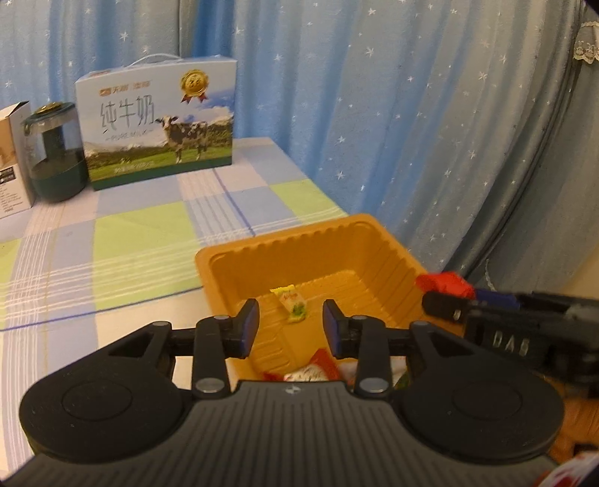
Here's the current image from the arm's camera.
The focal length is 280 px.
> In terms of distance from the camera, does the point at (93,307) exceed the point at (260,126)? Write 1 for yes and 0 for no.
0
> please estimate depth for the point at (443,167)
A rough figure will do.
0.86 meters
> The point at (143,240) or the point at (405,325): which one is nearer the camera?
the point at (405,325)
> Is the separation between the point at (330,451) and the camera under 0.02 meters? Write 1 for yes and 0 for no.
0
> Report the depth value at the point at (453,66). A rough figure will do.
0.63 meters
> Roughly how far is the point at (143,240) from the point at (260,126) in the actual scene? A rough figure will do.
0.46 meters
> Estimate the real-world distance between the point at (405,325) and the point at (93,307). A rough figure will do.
0.35 meters
